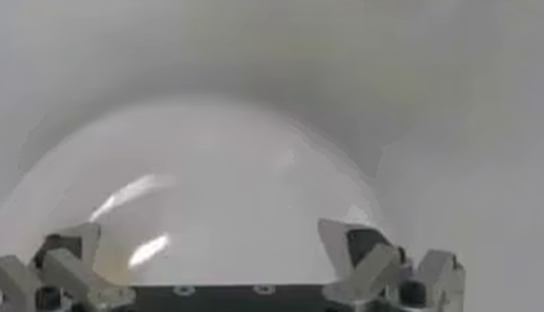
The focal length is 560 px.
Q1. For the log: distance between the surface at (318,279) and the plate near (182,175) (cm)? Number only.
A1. 12.9

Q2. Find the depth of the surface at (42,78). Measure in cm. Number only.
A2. 36.1

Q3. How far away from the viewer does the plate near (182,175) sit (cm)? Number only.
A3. 39.4

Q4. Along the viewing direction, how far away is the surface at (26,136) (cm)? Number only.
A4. 36.2

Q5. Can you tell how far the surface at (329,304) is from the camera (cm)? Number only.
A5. 16.3

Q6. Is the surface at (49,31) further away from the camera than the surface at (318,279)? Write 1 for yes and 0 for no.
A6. 0

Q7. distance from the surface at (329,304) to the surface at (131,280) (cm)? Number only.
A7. 26.1

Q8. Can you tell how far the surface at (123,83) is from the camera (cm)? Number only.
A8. 37.9

